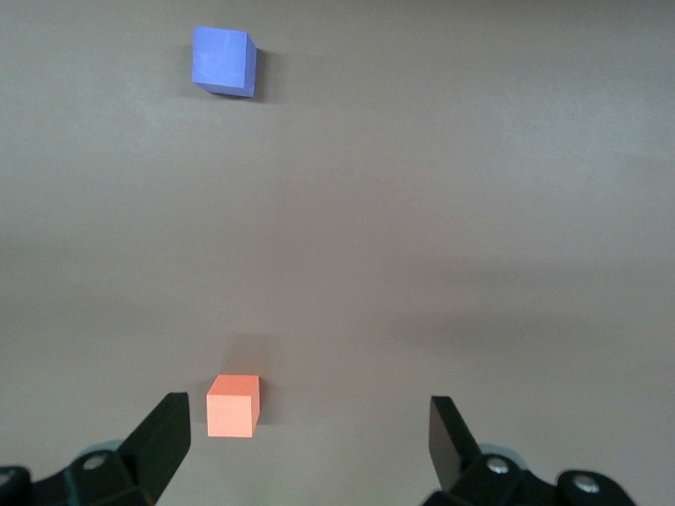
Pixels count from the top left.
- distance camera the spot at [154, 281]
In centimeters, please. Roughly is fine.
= 57
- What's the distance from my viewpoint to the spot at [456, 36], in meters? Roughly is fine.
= 0.51
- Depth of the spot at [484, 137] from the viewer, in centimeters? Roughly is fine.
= 54
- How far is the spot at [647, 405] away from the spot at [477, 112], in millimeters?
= 519
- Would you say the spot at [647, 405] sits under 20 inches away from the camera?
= no
